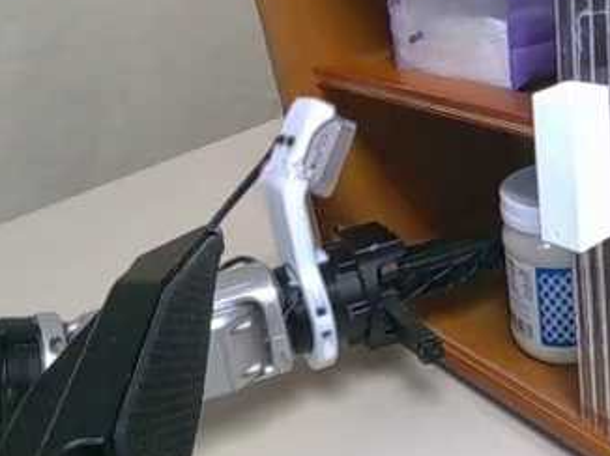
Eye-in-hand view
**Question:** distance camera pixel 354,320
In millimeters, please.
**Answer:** 362 millimeters

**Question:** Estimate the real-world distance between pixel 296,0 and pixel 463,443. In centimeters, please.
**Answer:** 24.0 centimeters

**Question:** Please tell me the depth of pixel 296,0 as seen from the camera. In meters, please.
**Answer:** 0.389 meters

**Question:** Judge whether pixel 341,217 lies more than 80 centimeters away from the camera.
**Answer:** no

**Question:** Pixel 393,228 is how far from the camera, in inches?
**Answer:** 18.2 inches

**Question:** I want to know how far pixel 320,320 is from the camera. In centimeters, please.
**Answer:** 35.1 centimeters

